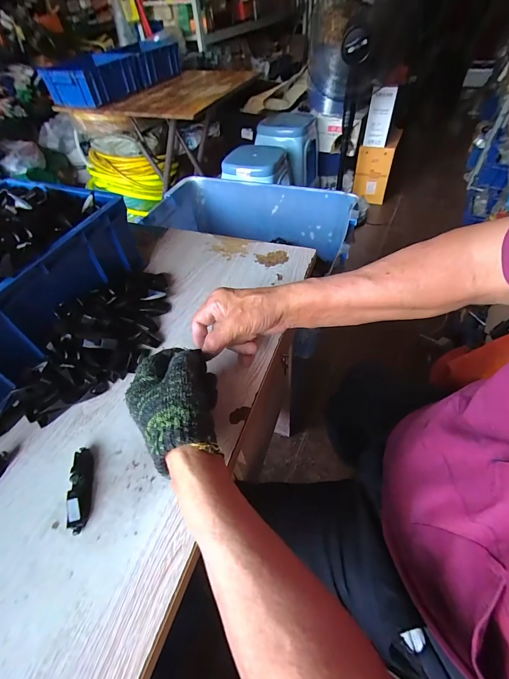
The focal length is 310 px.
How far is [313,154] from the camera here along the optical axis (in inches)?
72.33

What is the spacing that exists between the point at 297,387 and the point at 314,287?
2.812 feet

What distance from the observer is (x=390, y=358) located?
1279mm

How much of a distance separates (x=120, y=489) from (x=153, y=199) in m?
1.842

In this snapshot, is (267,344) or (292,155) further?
(292,155)

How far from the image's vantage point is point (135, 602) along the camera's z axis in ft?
0.861

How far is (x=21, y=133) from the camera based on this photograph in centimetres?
203.5

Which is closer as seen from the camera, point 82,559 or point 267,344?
point 82,559

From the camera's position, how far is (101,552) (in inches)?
11.23

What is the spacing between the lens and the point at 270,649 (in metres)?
0.203

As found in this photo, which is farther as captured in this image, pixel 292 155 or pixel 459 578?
pixel 292 155

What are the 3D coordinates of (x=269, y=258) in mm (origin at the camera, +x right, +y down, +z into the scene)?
(27, -145, 554)

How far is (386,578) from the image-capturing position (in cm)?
36.0

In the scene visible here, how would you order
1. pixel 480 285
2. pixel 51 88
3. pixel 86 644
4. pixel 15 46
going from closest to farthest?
pixel 86 644 < pixel 480 285 < pixel 51 88 < pixel 15 46

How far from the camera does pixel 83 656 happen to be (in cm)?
24.3

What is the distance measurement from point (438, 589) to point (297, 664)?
170 millimetres

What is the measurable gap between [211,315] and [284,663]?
0.307 meters

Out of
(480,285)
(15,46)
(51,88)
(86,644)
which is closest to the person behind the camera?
(86,644)

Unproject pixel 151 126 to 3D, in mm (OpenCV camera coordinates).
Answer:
(-536, -1110, 1604)

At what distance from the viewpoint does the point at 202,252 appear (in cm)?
57.9

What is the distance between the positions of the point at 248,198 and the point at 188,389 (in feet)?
2.520

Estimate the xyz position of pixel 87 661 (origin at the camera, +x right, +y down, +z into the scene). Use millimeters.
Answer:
(-131, 253, 241)

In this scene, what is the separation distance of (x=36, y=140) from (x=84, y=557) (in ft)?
9.051
